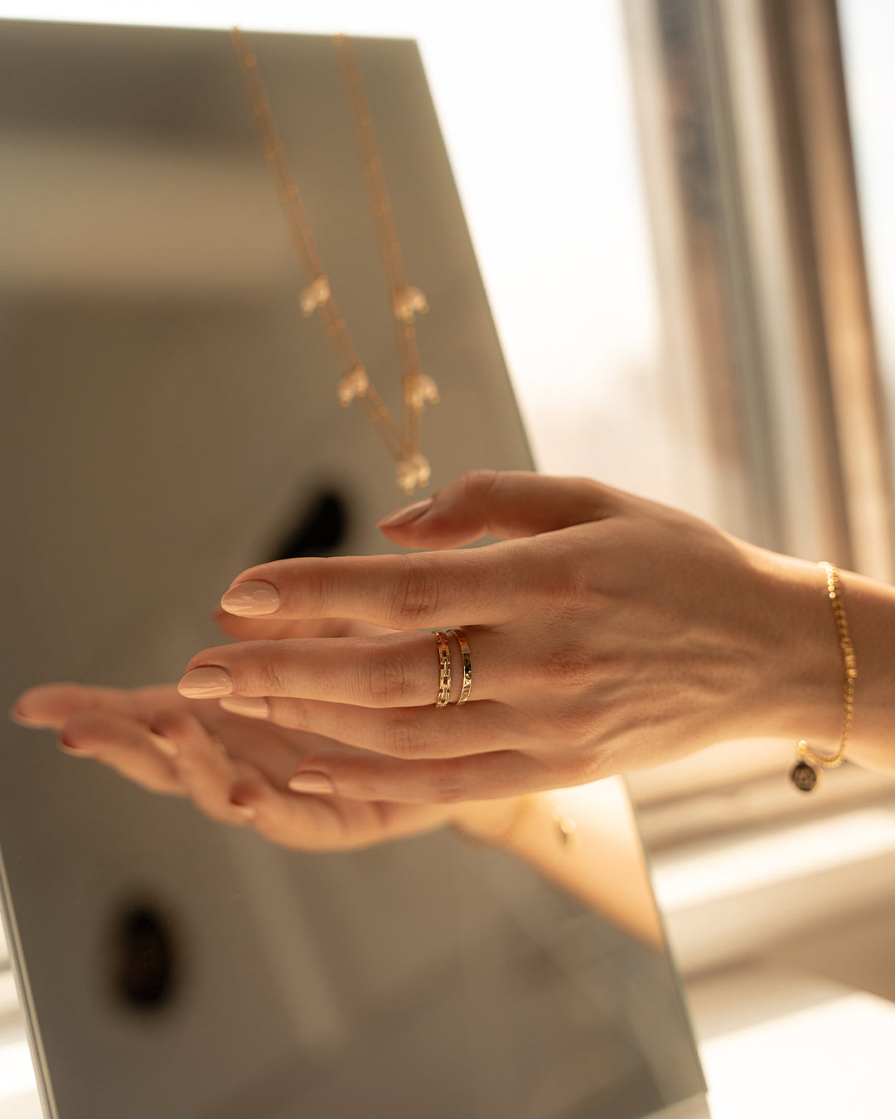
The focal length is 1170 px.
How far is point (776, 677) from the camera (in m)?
0.344
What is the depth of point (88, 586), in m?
0.329
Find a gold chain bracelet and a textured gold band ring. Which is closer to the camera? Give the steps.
Gold chain bracelet: pixel (850, 666), depth ≈ 34.9 cm
Textured gold band ring: pixel (443, 668), depth ≈ 29.3 cm
Depths: 29.3 < 34.9
Answer: textured gold band ring
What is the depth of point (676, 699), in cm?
32.9
